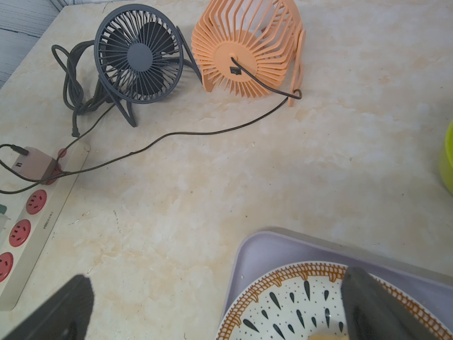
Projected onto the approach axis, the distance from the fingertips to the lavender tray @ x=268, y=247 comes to 0.122 metres.
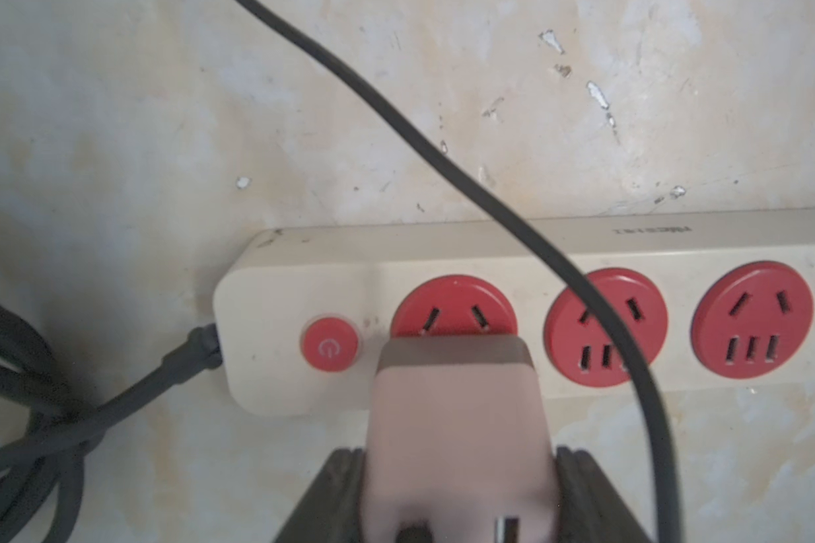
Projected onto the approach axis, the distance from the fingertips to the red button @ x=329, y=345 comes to 0.030 metres.
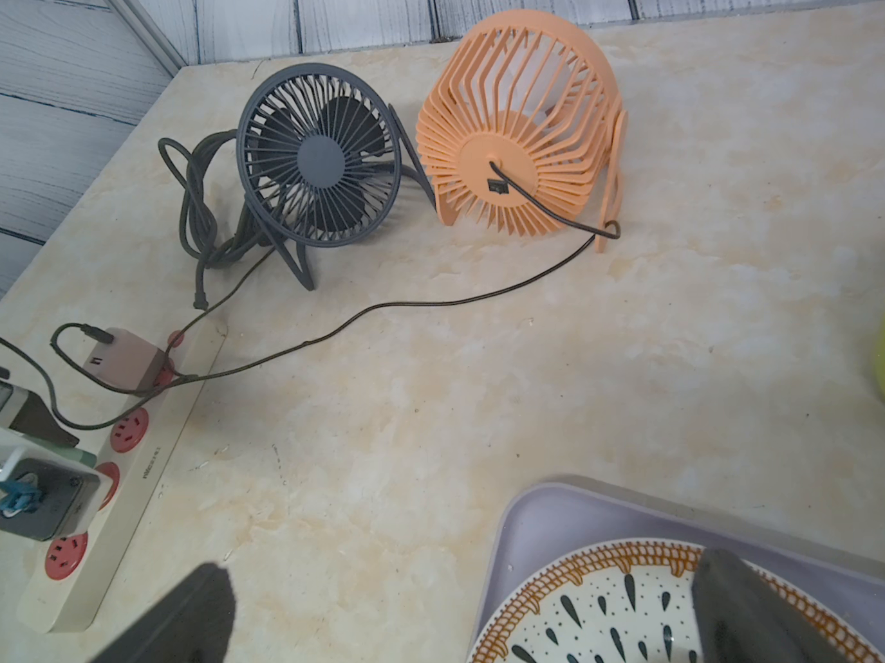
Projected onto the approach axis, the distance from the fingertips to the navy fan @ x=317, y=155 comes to 0.307 metres.
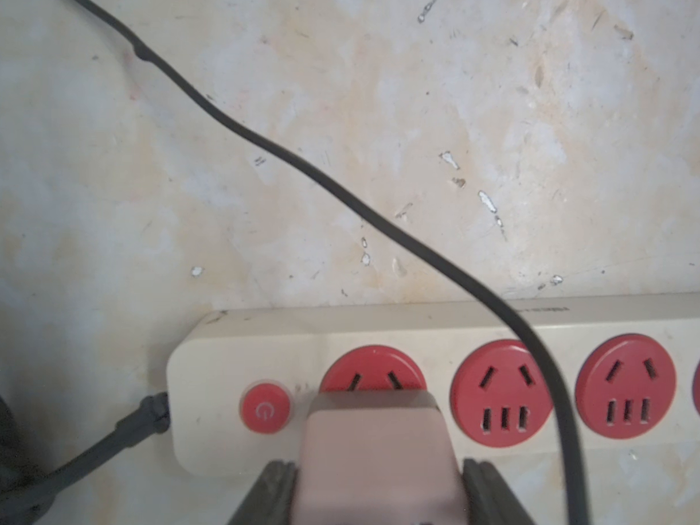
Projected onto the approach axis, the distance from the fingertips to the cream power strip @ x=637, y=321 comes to 0.043 metres.
